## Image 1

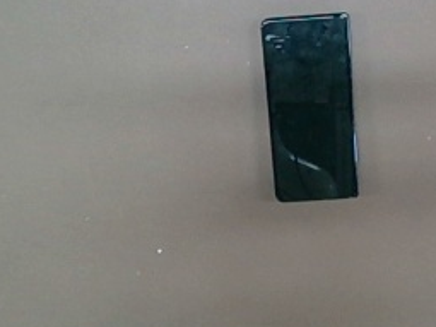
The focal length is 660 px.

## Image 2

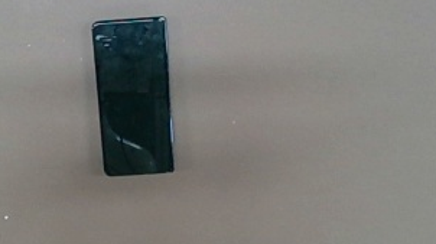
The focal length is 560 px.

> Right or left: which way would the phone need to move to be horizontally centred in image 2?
right
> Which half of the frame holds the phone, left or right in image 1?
right
